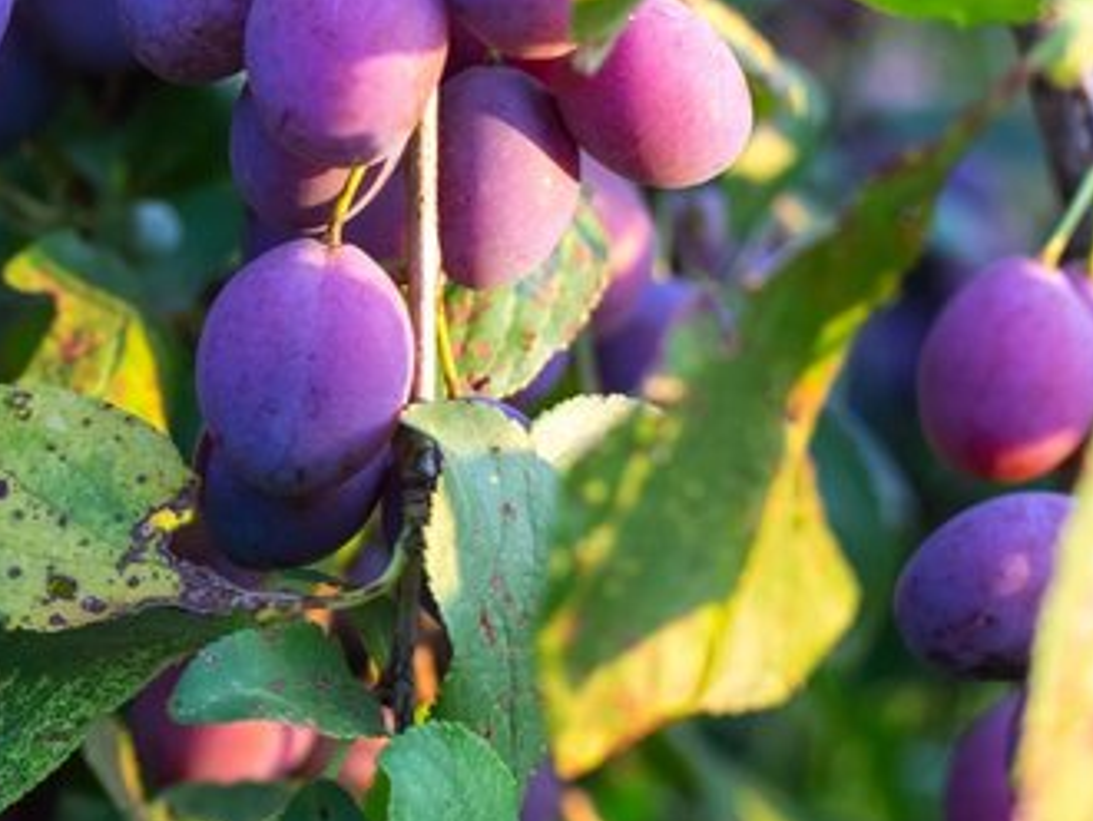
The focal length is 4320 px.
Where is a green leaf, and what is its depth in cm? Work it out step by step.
Position in the image: (727, 501)
Opposite edges: (574, 772), (991, 97)
Size in the image = sqrt((991 - 574)^2 + (772 - 97)^2) = 793 px
Physical size ≈ 9.9 cm
Depth = focal length * physical size / size in the image = 4320 * 9.9 / 793 = 53.9 cm
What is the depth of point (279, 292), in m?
0.61
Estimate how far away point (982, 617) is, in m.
0.65
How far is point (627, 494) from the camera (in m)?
0.53
